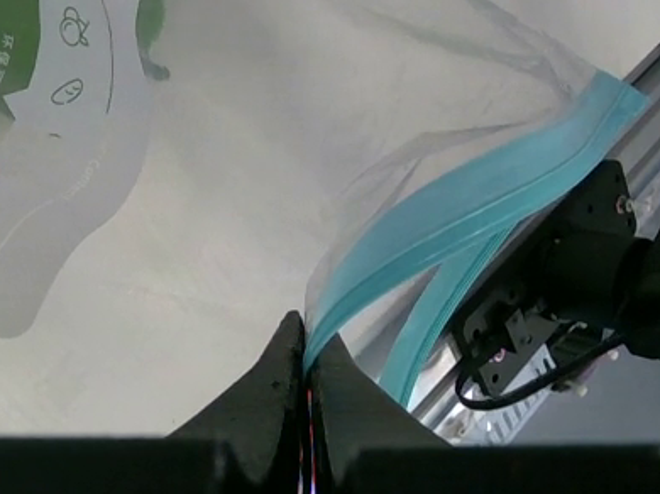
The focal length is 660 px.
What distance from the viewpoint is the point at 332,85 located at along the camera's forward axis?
1.140ft

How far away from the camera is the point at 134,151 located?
28.3 centimetres

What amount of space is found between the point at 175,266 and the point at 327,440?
0.235 m

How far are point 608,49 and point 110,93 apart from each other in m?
0.379

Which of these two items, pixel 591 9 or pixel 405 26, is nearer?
pixel 405 26

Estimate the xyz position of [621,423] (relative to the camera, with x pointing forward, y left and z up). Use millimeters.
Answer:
(567, -248, -151)

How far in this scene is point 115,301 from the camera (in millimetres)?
286

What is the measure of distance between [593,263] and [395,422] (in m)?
0.380

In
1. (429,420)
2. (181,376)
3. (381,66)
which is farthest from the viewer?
(429,420)

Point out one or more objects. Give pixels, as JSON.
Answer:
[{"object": "teal zipper", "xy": [476, 210]}]

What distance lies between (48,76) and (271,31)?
11.5cm

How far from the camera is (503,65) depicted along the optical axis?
0.416 metres

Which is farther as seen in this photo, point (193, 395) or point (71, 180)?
point (193, 395)

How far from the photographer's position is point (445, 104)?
38.6 cm

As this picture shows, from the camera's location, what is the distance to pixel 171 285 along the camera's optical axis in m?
0.301

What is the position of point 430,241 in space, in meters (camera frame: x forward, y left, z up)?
(0.132, -0.020, 0.001)

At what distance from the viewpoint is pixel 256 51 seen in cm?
32.2

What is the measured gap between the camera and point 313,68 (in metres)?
0.340
